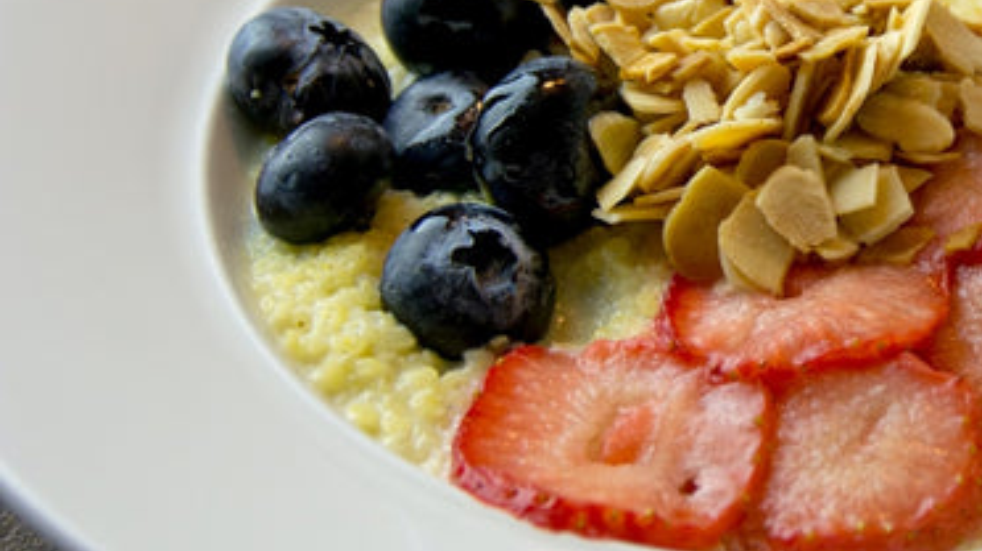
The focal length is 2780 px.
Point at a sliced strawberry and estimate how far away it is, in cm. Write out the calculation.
Location: (616, 444)
Endpoints: (458, 428), (766, 460)
Span in the image = √((766 − 458)² + (460 − 428)²) = 310 px
Real span ≈ 2.6 cm
Distance = focal length × real span / span in the image = 2780 × 2.6 / 310 = 23.3 cm
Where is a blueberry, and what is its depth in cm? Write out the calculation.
Location: (542, 146)
Endpoints: (539, 243), (547, 56)
Span in the image = √((547 − 539)² + (243 − 56)²) = 187 px
Real span ≈ 1.7 cm
Distance = focal length × real span / span in the image = 2780 × 1.7 / 187 = 25.3 cm
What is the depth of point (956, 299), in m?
0.25
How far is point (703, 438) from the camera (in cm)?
23.6
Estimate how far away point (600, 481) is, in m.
0.23
